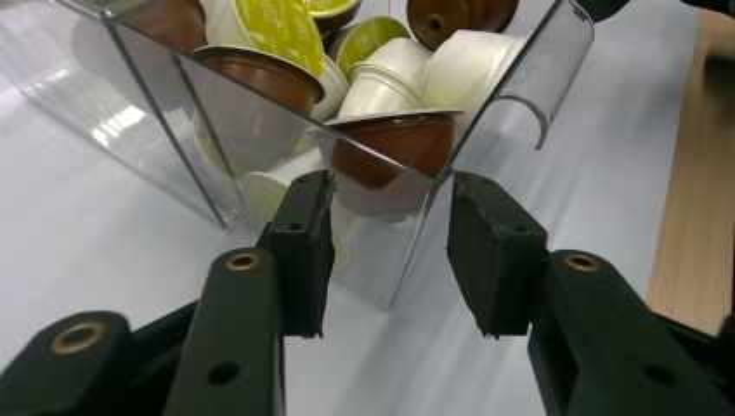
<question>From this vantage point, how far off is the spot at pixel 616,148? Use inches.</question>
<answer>8.9 inches</answer>
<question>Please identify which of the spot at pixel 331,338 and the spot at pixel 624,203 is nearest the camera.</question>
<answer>the spot at pixel 331,338</answer>
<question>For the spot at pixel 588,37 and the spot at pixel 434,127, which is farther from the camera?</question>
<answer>the spot at pixel 588,37</answer>
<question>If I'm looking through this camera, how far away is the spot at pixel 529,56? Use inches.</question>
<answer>4.4 inches</answer>
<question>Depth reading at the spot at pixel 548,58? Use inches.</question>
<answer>4.7 inches</answer>
